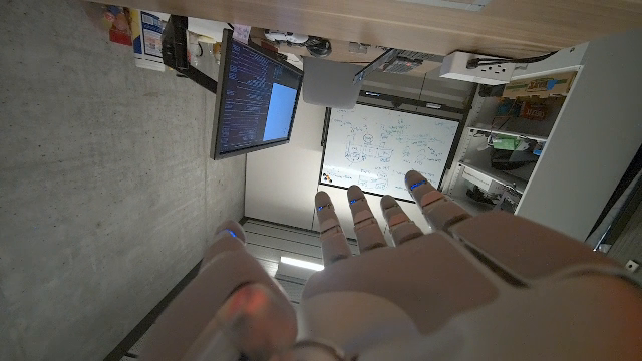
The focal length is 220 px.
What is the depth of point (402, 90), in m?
2.054
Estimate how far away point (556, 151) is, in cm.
123.7
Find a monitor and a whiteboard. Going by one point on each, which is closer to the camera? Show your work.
Monitor: pixel (251, 95), depth ≈ 84.5 cm
Whiteboard: pixel (390, 151), depth ≈ 212.3 cm
Comparison: 84.5 < 212.3
Closer to the camera: monitor
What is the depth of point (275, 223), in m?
2.815
